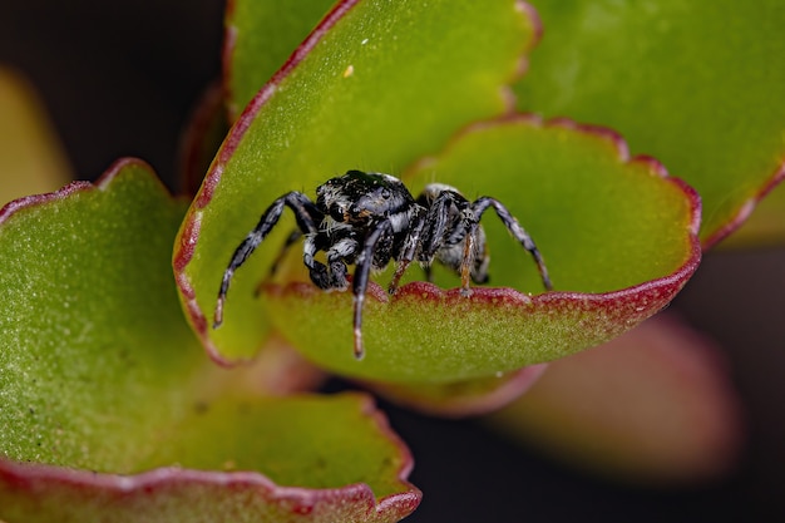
straight-line distance the blurred leaf at <636, 408> to the spider at <381, 236>: 2.0 cm
range the fleshy leaf at <573, 231> to point <751, 0>: 0.9 cm
distance camera to the spider at <381, 236>: 5.3 cm
the blurred leaf at <636, 408> depth value: 6.8 cm
the fleshy leaf at <573, 231> depth value: 5.2 cm
camera depth of point <495, 312>: 4.5 cm
point <413, 351> observed depth: 4.7 cm
